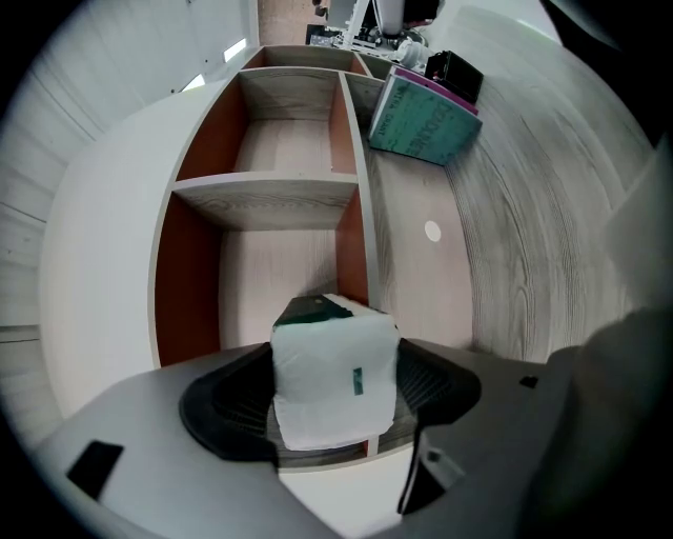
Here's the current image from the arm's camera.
In the depth comparison of point [337, 408] and point [331, 292], the closer one is point [337, 408].
In the comparison between point [200, 219] and point [329, 174], the closer to the camera is point [329, 174].
Point [340, 185] has a depth from the camera of 15.7 centimetres.
The segment joining point [200, 219] and point [380, 317] has a length of 24.9 centimetres.
The straight-line distance between point [205, 297] and point [331, 292] is 19.6 centimetres.
Behind point [380, 317], at a greater camera distance, sits point [205, 297], by 11.3 centimetres.
